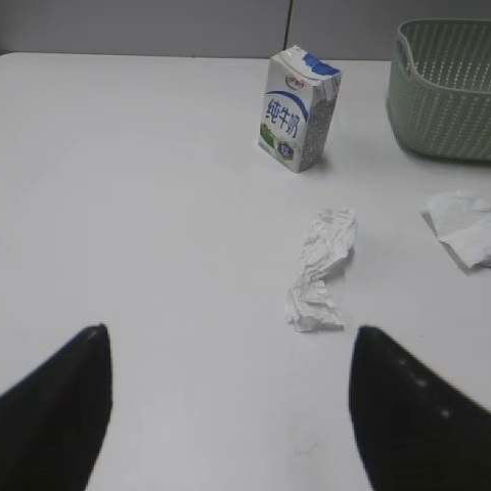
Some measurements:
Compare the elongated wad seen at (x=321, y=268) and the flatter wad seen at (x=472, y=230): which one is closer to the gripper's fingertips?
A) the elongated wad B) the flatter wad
A
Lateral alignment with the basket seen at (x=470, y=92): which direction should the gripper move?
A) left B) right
B
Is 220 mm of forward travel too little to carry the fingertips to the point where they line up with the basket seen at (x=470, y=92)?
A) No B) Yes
B
